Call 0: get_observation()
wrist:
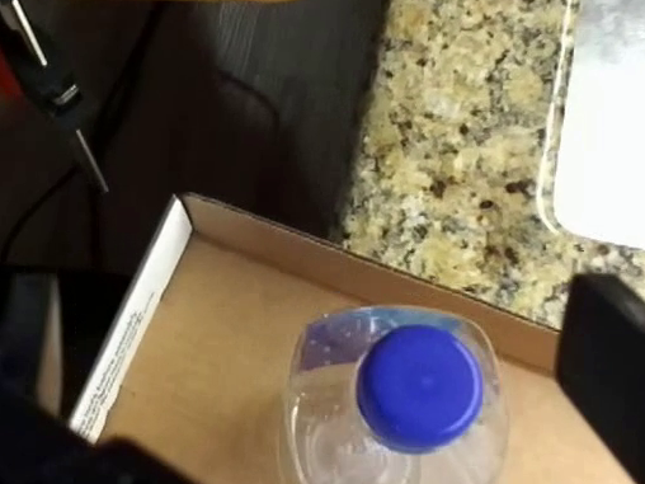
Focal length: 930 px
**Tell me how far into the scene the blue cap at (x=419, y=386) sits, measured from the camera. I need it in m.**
0.244 m.

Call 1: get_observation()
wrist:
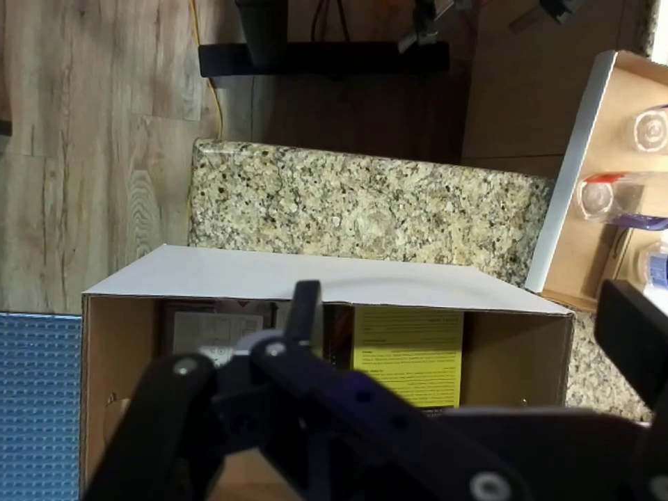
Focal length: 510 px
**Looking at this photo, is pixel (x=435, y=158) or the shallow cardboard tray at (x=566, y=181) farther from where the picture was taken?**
Pixel (x=435, y=158).

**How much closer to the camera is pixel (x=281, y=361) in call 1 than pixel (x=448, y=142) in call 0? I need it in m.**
0.356 m.

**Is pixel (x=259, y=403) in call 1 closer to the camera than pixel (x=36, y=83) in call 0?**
Yes.

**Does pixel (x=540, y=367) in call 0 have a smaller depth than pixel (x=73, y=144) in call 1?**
Yes.

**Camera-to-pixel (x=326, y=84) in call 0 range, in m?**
1.414 m.

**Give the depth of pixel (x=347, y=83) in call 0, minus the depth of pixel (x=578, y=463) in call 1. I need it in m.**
1.333 m.

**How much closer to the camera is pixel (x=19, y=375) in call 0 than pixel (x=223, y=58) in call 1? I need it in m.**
1.205 m.

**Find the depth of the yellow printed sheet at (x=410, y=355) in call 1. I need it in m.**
0.642 m.

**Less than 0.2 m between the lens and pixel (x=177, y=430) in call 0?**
No.

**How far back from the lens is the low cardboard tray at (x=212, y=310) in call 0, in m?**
0.427 m.

